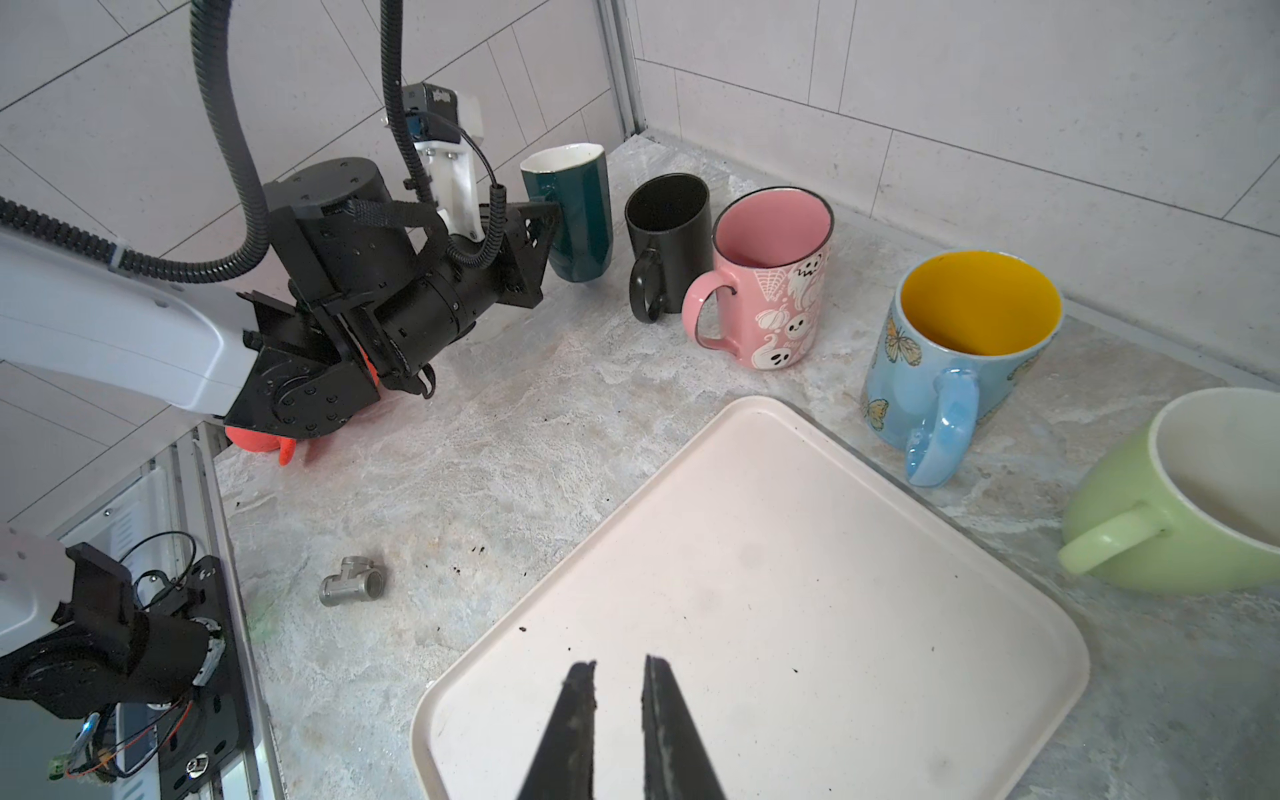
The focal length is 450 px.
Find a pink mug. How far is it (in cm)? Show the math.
Position in the image: (771, 235)
Edges: (714, 266), (822, 287)
Span in pixels = √((822 - 714)² + (287 - 266)²) = 110 px
Physical span ≈ 8.4 cm
Distance = focal length · physical span / span in pixels = 450 · 8.4 / 110 = 34.4 cm
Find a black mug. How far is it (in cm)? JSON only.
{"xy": [669, 207], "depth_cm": 45.5}
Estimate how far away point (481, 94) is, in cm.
57.8
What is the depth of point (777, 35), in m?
0.46
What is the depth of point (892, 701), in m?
0.28
